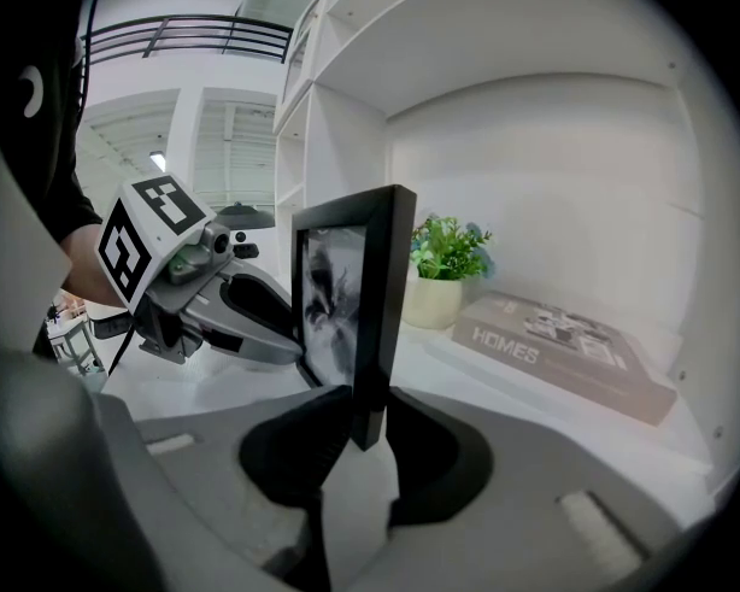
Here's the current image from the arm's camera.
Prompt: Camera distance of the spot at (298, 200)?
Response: I'd say 18.6 in.

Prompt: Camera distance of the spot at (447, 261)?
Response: I'd say 10.4 in.

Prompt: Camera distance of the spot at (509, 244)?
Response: I'd say 11.5 in.

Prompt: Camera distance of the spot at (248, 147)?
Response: I'd say 81.8 in.

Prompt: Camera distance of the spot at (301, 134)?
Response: I'd say 18.1 in.

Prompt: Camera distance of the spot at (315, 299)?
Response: I'd say 5.2 in.

